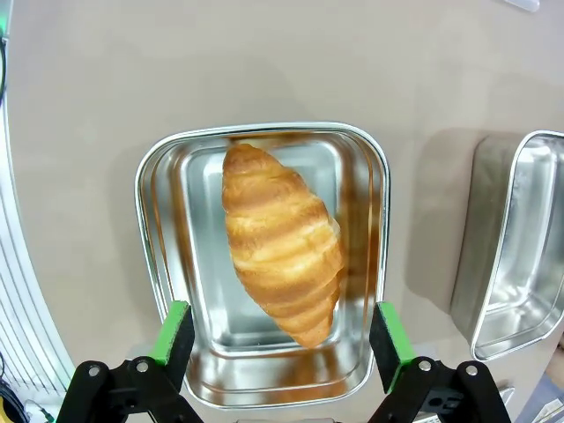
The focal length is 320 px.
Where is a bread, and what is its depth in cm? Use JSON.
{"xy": [282, 242], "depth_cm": 16.7}
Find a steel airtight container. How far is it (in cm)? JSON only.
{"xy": [145, 189], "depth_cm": 15.1}
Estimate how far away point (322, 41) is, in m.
0.182
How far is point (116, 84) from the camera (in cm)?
17.9
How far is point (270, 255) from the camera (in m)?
0.167
